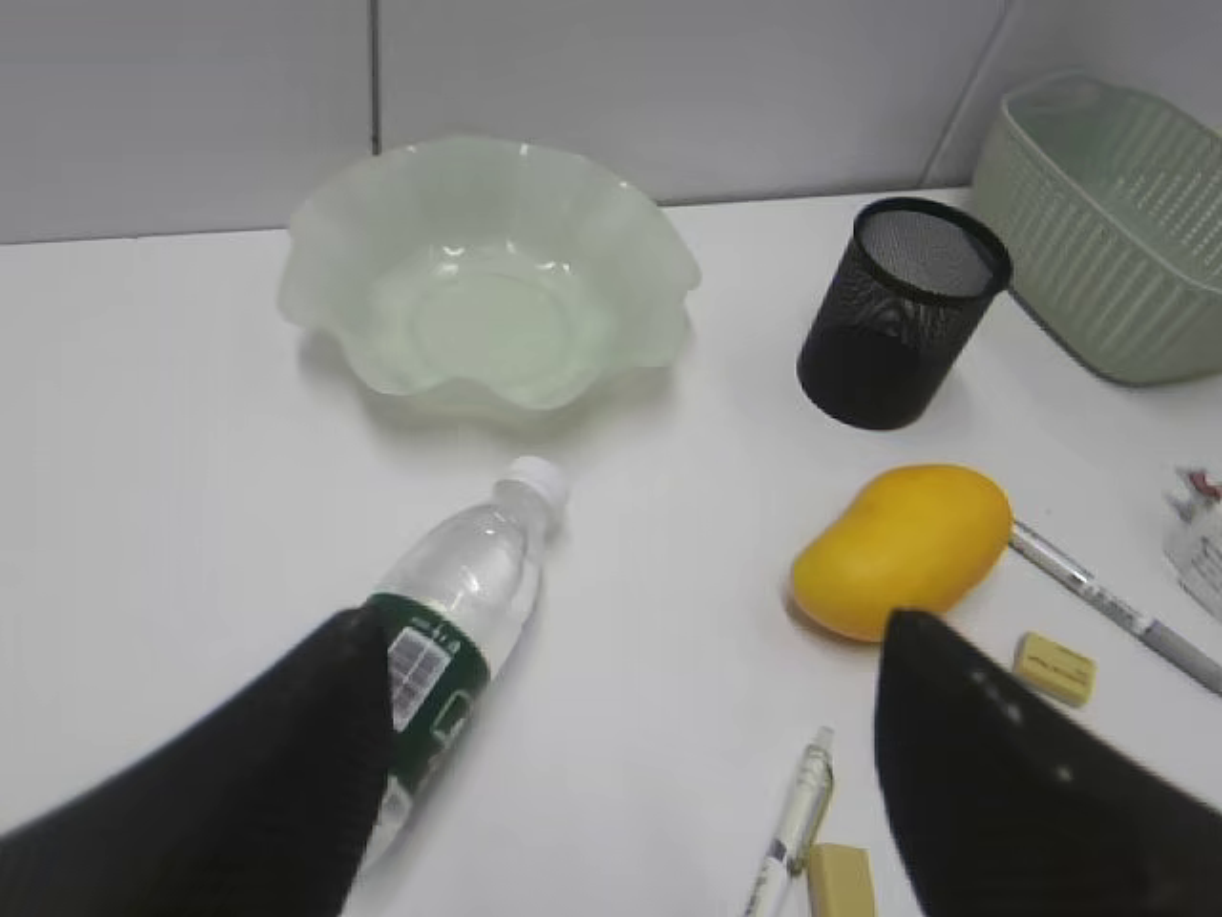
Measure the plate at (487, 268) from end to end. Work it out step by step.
Physical span: about 20.7 cm
Endpoints: (291, 248), (685, 310)
Apparent span = sqrt((685 - 291)^2 + (310 - 248)^2) = 399 px
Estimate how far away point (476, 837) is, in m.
0.352
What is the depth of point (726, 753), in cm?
38.7
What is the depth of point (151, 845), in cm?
6.9
